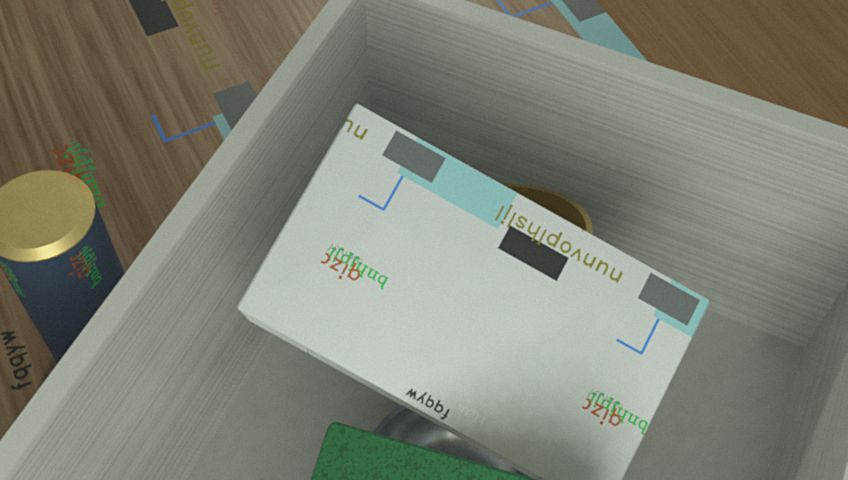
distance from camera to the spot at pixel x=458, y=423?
41.0 cm, roughly.

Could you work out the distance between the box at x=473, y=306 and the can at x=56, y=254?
Somewhere around 20.3 cm.

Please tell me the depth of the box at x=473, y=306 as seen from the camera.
That's 41.7 cm.

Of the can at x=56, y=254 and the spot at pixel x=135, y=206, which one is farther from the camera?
My answer is the spot at pixel x=135, y=206.

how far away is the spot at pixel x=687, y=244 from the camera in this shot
Its depth is about 58.4 cm.

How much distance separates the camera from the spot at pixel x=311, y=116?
Roughly 53.4 cm from the viewpoint.

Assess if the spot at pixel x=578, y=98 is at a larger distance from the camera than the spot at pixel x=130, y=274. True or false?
true

